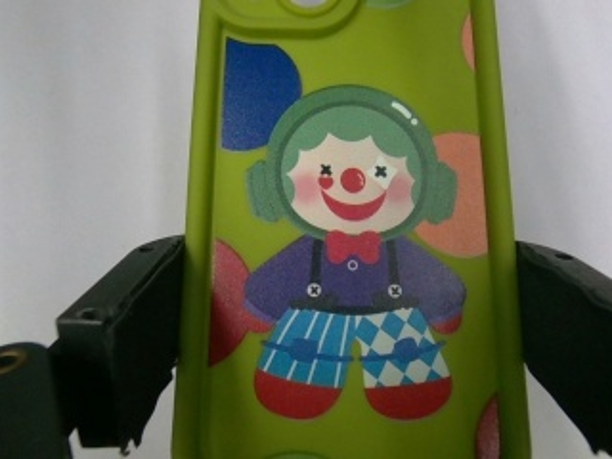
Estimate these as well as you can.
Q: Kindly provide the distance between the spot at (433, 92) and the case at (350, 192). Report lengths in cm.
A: 3
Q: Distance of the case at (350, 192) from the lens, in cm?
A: 9
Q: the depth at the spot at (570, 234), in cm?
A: 19
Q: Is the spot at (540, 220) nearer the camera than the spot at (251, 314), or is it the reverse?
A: spot at (251, 314)
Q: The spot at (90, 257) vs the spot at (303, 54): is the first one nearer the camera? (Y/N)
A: N
